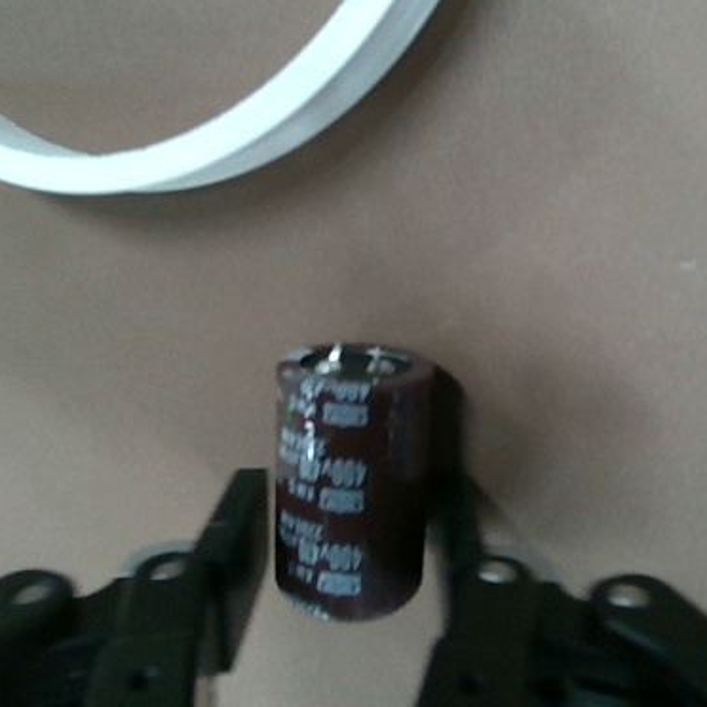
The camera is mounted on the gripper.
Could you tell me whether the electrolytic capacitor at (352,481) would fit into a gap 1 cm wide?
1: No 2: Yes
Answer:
1
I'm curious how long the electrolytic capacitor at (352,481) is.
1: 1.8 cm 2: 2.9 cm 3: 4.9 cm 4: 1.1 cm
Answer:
3
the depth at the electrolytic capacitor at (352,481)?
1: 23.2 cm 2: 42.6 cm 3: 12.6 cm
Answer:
3
